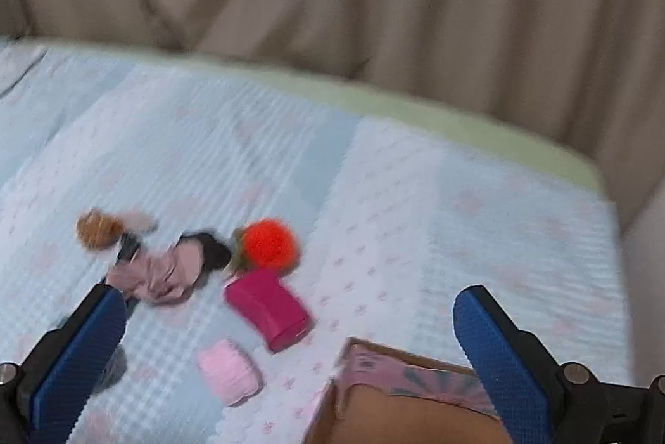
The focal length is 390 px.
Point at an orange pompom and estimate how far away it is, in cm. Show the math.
Pixel: (265, 243)
Edge pixels: (238, 246), (299, 246)
Span in the image = 299 - 238 = 61 px
Physical span: about 7.9 cm
Distance = focal length * physical span / span in the image = 390 * 7.9 / 61 = 50.5 cm
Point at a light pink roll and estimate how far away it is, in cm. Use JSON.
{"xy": [227, 370], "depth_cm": 39.0}
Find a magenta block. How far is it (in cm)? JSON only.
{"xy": [268, 309], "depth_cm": 42.6}
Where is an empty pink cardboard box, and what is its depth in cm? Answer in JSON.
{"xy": [397, 441], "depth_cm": 33.2}
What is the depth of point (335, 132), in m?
0.687
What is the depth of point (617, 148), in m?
0.613
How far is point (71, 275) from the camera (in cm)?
49.1
